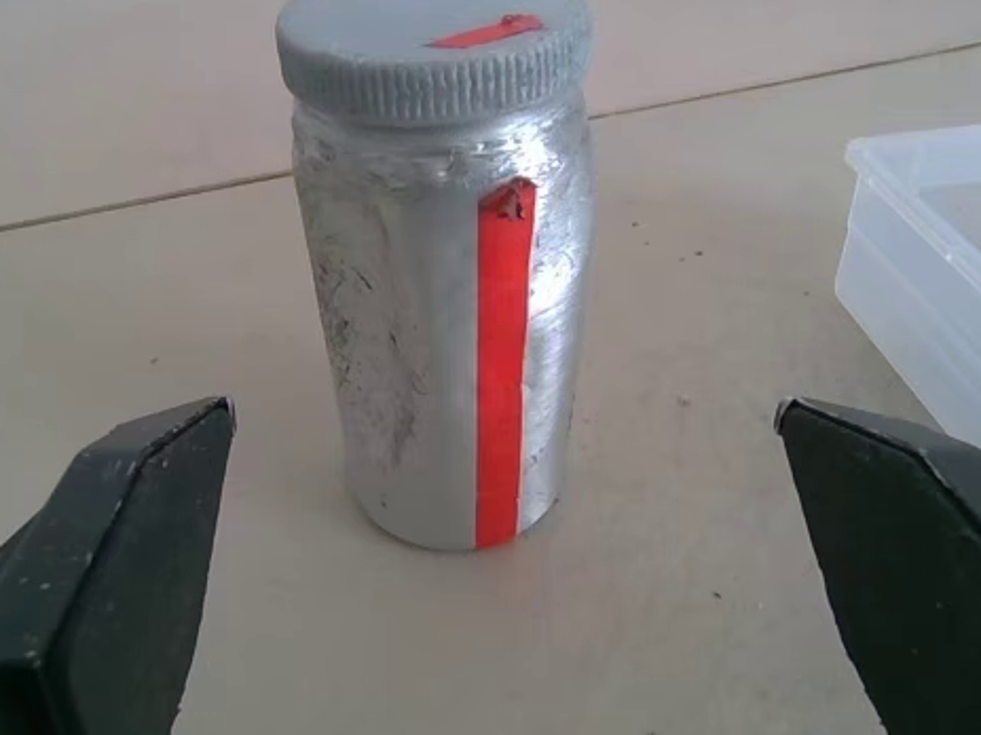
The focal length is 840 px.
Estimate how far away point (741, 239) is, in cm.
26.0
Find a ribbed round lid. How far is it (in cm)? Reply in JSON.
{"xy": [402, 45], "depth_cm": 11.8}
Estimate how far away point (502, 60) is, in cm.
11.5
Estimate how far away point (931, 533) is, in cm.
7.4
